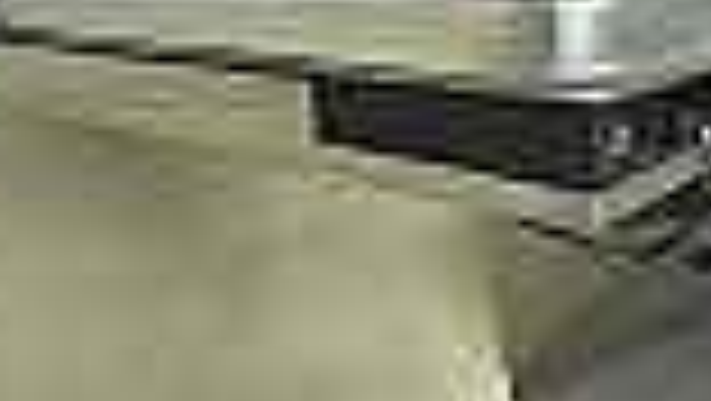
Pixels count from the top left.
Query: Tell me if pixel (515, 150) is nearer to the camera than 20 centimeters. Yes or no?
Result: No.
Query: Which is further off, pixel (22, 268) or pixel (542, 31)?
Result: Pixel (22, 268).
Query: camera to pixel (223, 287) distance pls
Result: 104.7 centimeters.
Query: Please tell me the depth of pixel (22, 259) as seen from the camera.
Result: 94.3 centimeters.
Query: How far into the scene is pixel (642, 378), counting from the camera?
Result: 106.4 centimeters.
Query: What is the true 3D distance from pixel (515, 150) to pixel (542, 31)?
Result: 5.3 centimeters.
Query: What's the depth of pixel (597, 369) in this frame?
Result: 111.0 centimeters.
